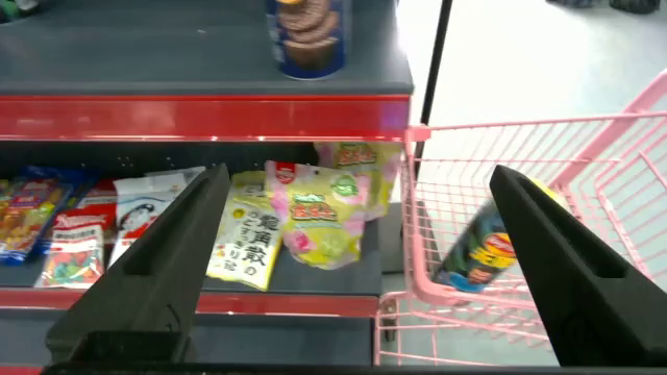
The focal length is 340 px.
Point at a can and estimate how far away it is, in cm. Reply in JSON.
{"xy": [309, 22], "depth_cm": 26.4}
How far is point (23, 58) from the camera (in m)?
0.351
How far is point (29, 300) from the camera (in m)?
0.643
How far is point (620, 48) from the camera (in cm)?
224.4
